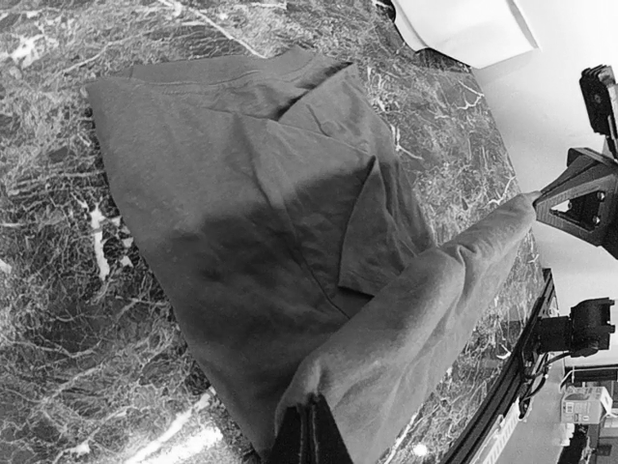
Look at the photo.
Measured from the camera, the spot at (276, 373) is 180 mm away.
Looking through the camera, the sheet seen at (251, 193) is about 208 mm away.
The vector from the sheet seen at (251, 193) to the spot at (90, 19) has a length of 178 mm.
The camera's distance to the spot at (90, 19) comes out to 168 mm.
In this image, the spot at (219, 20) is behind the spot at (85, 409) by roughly 99 mm.
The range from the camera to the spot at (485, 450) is 325 mm.
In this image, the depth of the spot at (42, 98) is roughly 146 mm.
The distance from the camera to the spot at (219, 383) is 170 mm.
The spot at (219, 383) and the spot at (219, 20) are 268 mm apart.
